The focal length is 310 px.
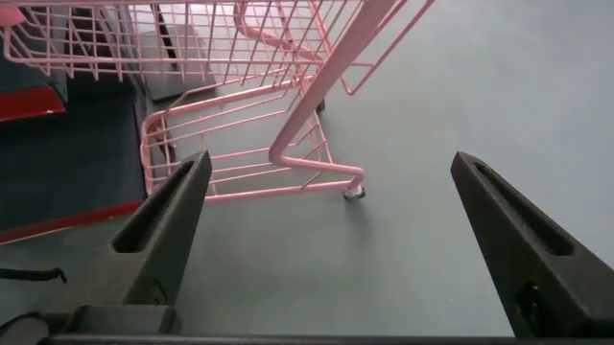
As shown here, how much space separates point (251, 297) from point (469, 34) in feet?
4.927

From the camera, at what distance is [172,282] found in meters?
0.089

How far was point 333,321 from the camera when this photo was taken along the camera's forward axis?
926 mm

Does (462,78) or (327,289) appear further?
(462,78)

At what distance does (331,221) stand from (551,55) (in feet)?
4.739

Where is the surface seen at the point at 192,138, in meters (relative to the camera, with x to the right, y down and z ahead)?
(-0.363, -0.114, 1.026)

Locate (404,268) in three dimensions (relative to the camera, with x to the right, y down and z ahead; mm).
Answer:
(322, 307, 1021)

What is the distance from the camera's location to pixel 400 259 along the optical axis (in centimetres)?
103.2

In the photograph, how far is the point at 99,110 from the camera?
2.876ft

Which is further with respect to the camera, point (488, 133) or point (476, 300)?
point (488, 133)

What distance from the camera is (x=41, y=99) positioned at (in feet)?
1.601

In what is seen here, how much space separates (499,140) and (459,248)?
532 millimetres

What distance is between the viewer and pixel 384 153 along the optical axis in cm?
117.8

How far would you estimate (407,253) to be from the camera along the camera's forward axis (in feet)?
3.422

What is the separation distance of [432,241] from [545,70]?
110.6 centimetres

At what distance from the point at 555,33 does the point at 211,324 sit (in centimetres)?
206.0

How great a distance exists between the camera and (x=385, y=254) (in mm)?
1029

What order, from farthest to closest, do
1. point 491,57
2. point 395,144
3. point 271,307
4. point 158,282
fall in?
point 491,57
point 395,144
point 271,307
point 158,282

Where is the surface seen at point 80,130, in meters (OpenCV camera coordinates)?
(-0.604, -0.116, 0.852)

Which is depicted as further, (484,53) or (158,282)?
(484,53)

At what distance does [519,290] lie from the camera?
8.3cm

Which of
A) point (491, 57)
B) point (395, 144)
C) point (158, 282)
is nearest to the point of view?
point (158, 282)

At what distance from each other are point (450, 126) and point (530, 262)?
1.331 metres
